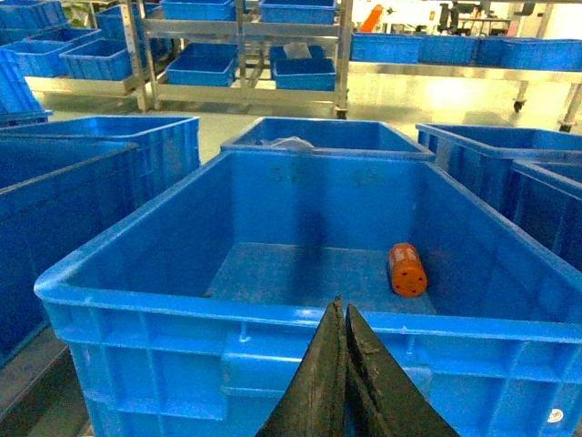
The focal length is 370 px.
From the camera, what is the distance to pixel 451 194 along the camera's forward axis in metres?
0.436

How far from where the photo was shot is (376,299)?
492 millimetres

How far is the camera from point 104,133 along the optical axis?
104.7 cm

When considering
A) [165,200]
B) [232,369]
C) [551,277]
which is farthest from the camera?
[165,200]

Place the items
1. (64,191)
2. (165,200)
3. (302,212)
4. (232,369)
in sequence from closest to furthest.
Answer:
(232,369), (165,200), (64,191), (302,212)

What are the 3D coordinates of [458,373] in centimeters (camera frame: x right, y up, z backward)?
(8.1, -7.4, -18.1)

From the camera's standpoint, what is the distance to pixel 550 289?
9.69 inches

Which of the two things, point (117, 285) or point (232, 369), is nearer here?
point (232, 369)

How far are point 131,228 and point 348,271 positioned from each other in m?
0.351

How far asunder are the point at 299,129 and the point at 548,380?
0.904 meters

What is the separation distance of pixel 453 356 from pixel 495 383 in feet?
0.100

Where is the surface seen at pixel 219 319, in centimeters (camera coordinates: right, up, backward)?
(-3.7, -4.5, -17.5)

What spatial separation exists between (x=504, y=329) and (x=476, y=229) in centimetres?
20.7

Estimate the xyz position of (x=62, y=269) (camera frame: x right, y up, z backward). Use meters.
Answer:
(-0.136, -0.026, -0.209)

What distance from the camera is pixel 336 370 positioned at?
0.073 metres

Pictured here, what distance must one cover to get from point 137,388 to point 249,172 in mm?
410

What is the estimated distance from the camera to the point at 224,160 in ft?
1.754

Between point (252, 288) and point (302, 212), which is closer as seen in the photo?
point (252, 288)

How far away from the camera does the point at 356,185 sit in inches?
22.84

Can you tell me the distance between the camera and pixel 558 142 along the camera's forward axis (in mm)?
909

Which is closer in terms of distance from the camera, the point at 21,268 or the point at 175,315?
the point at 175,315

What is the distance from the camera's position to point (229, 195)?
1.873ft

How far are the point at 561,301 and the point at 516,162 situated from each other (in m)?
0.405
